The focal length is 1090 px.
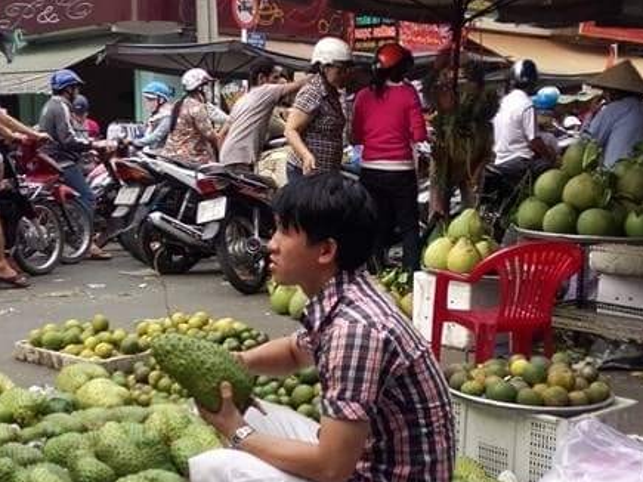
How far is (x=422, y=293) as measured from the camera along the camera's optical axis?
671cm

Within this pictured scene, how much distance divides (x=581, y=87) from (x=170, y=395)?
17465mm

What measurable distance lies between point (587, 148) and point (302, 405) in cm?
275

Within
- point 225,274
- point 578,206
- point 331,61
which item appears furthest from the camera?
point 225,274

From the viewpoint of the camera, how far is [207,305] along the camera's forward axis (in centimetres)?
881

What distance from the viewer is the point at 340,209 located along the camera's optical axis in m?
2.91

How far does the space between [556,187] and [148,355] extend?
261cm

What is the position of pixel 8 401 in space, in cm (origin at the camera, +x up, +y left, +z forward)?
(-72, 141, 478)

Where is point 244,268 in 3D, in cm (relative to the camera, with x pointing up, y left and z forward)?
(-24, 67, 943)

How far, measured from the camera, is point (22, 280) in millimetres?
9569

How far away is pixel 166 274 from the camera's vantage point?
10.5 metres

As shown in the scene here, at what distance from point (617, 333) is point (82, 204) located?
645 cm

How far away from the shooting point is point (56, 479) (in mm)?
3772

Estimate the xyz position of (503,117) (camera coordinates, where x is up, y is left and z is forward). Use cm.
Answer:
(115, -170, 1056)

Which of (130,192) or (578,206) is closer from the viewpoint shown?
(578,206)

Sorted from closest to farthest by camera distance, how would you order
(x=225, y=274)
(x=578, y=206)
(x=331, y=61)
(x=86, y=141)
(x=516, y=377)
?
(x=516, y=377), (x=578, y=206), (x=331, y=61), (x=225, y=274), (x=86, y=141)

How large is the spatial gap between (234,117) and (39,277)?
95.1 inches

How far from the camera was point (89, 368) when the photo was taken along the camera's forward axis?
216 inches

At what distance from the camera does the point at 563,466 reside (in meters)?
4.14

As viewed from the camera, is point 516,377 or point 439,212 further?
point 439,212

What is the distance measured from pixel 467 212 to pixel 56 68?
1582 cm

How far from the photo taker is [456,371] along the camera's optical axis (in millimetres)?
4995

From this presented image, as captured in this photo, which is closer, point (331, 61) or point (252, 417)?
point (252, 417)
